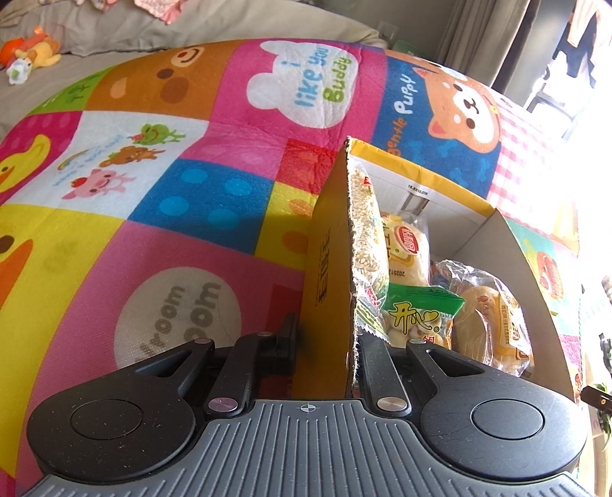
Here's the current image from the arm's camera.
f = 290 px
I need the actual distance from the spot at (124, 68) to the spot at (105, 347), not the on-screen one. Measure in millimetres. about 392mm
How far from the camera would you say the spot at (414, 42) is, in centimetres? about 87.0cm
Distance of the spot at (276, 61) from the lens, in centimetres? about 30.1cm
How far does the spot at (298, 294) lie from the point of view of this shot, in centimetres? about 18.8cm
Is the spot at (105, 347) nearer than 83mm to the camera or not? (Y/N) N
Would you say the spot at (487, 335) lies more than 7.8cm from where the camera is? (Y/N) Y
